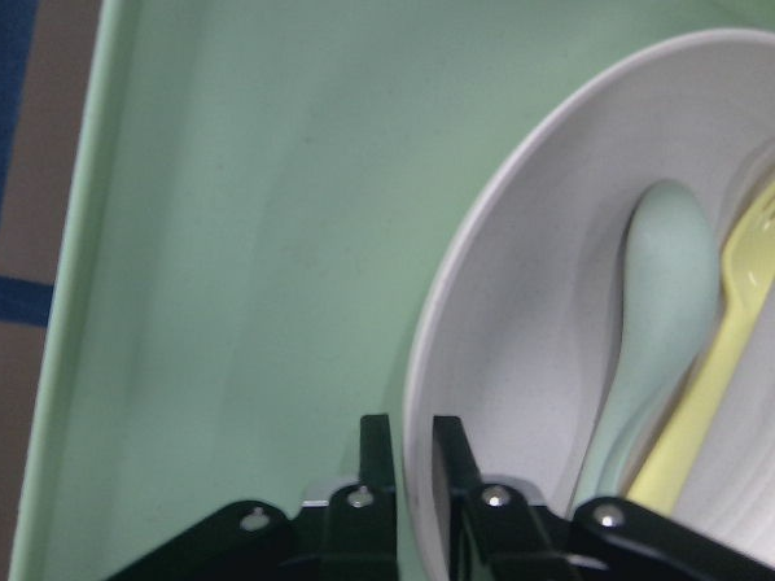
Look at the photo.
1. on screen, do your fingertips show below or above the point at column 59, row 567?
Above
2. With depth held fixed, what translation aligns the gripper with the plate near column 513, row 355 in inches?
Right 1.2 inches / up 0.8 inches
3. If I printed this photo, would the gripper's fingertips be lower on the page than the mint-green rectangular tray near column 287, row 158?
Yes
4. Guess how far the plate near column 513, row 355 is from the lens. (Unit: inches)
6.9 inches
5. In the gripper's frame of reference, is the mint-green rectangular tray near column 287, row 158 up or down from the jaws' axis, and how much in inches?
Up 3.0 inches
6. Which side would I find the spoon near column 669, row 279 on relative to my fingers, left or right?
Right
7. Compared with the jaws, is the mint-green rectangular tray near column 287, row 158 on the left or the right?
Left
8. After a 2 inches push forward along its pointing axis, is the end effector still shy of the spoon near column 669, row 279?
No
